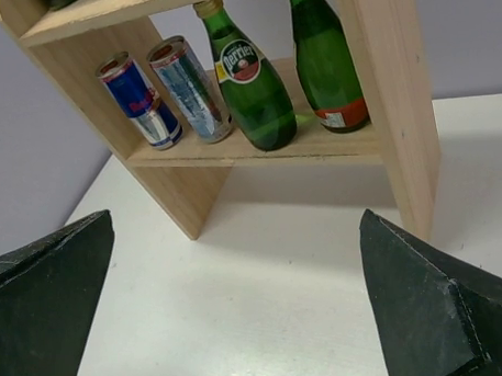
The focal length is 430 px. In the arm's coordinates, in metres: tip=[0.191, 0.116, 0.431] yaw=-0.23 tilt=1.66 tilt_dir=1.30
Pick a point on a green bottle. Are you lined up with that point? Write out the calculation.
Green bottle: at (254, 91)
Spot straight below the gripper: below the picture
Gap right in the picture ≈ -0.051 m
Gap up in the picture ≈ 0.278 m
Picture right, in the arm's axes = (cos(yaw), sin(yaw)) = (cos(-0.23), sin(-0.23)) = (0.974, -0.228)
Picture up, in the arm's axes = (-sin(yaw), cos(yaw)) = (0.228, 0.974)
Move = gap right · picture right + gap up · picture up = -0.051 · (0.974, -0.228) + 0.278 · (0.228, 0.974) = (0.014, 0.282) m
Goal = tip + move = (0.191, 0.116) + (0.014, 0.282) = (0.205, 0.398) m
Distance to move = √(0.014² + 0.282²) = 0.282 m
Lined up (within 0.02 m)? 0.282 ≥ 0.02, so no
